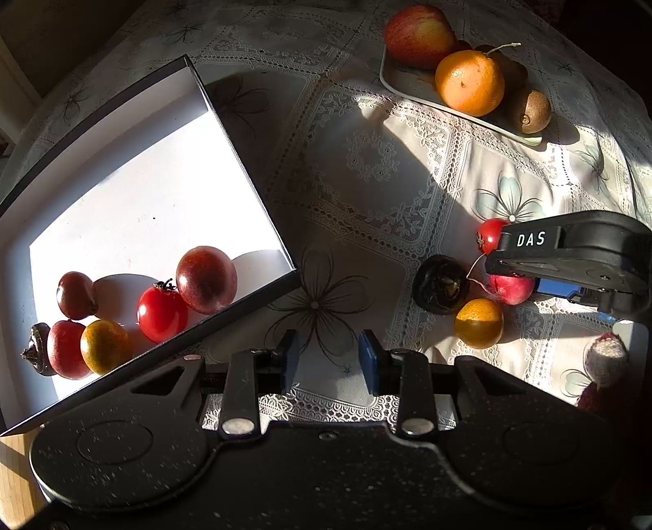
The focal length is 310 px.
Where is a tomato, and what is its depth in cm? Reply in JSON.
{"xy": [162, 312], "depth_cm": 14.9}
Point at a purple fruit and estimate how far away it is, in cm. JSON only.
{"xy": [207, 279], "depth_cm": 15.2}
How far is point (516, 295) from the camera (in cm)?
18.3
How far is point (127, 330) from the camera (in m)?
0.171
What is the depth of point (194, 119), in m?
0.211
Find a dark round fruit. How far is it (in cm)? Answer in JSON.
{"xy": [440, 283], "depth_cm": 19.5}
